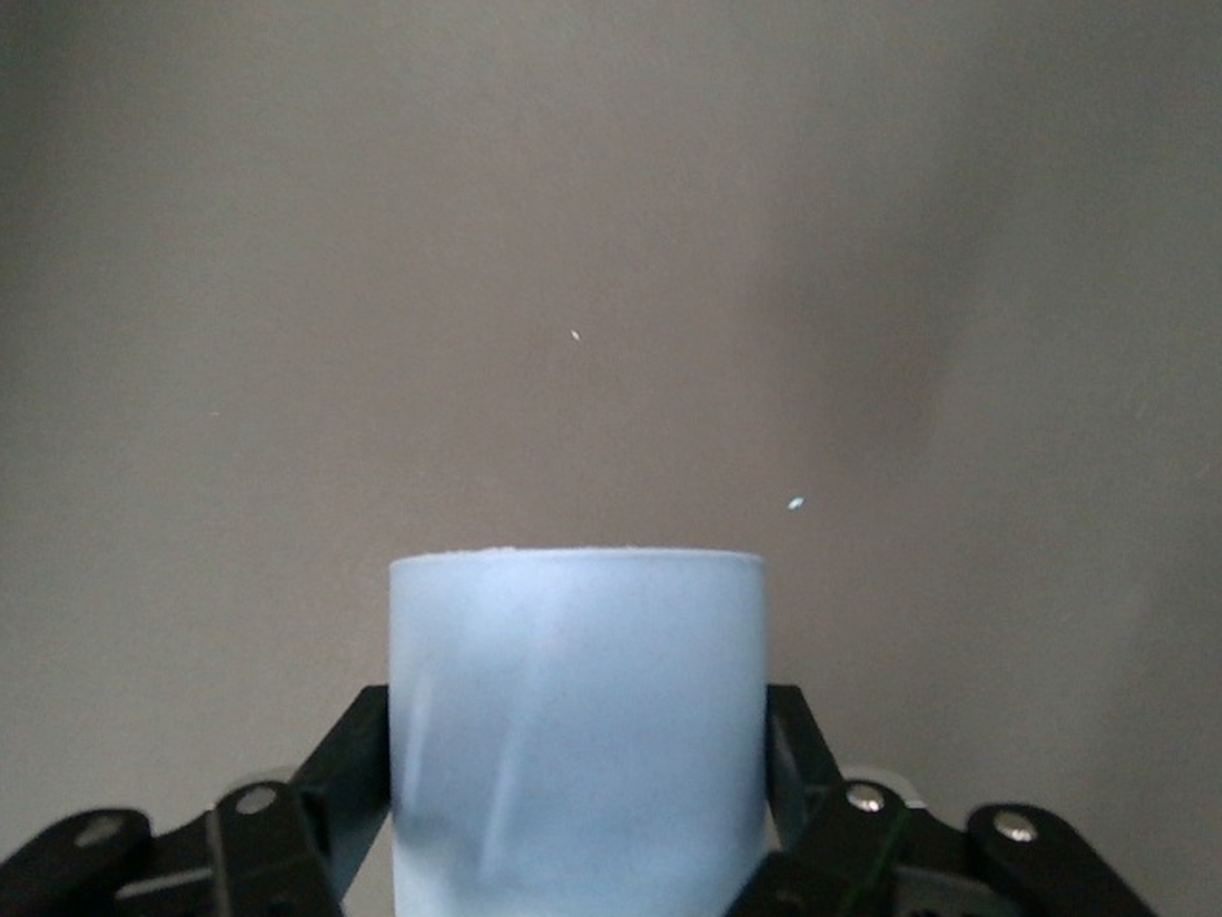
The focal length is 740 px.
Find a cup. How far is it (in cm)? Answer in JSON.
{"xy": [579, 688], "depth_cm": 11.4}
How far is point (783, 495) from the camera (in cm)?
40.6
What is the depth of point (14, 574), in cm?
42.4
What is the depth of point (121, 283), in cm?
40.1
